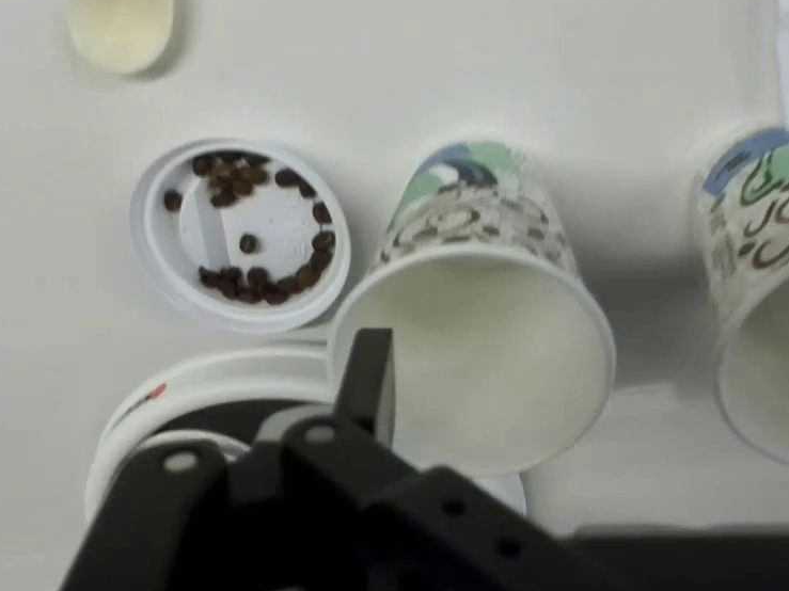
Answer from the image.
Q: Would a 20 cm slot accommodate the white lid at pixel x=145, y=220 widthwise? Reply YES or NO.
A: YES
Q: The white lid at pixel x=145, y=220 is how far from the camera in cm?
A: Around 33.4 cm
